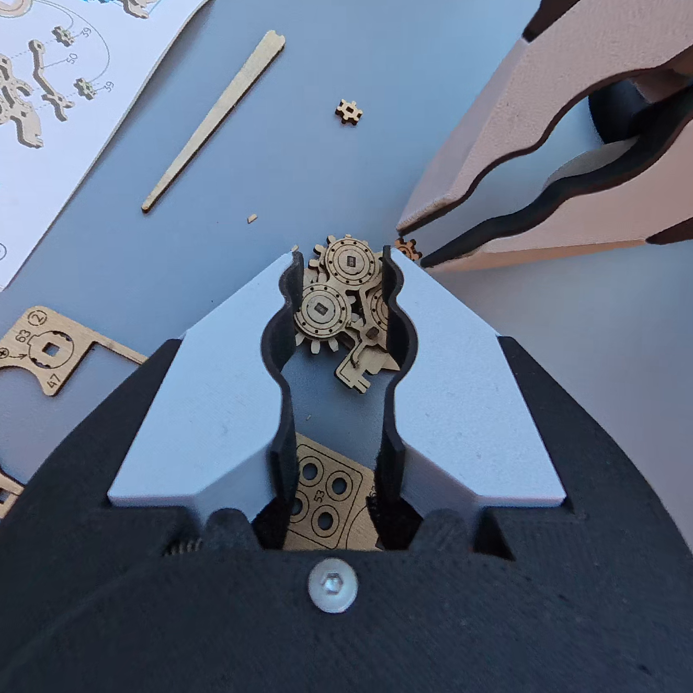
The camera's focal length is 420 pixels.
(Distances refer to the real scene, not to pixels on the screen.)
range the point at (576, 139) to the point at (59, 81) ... 25cm.
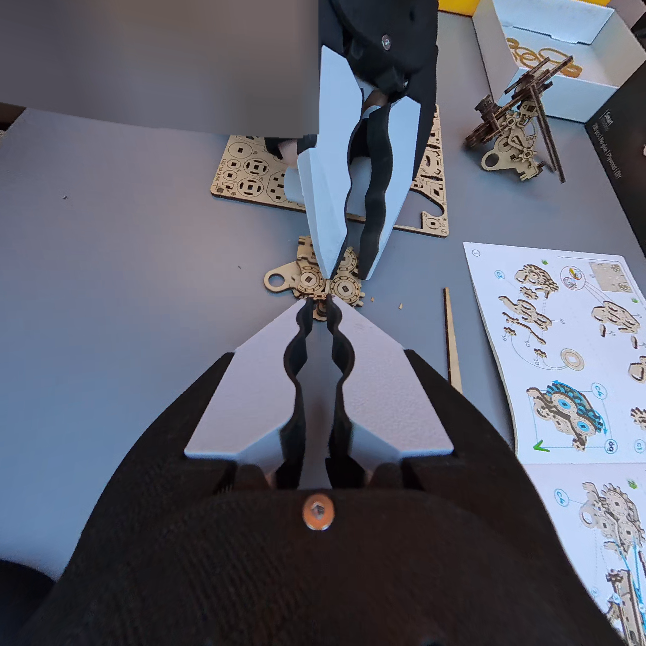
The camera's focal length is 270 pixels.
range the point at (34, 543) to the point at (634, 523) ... 29cm.
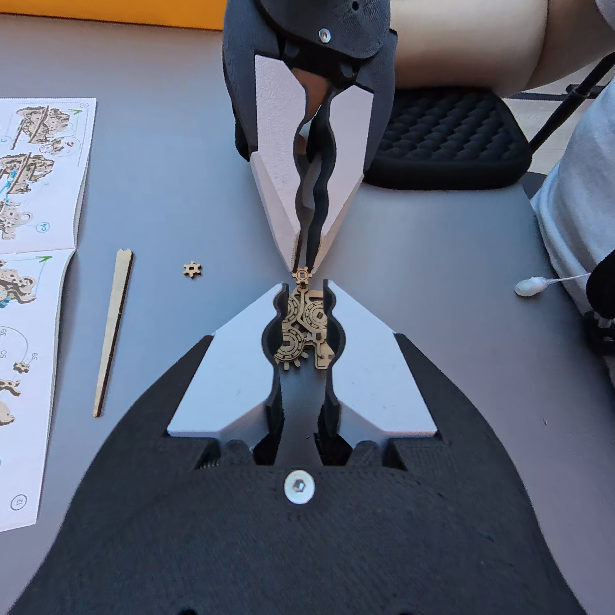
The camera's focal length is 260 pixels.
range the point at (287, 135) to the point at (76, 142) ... 19cm.
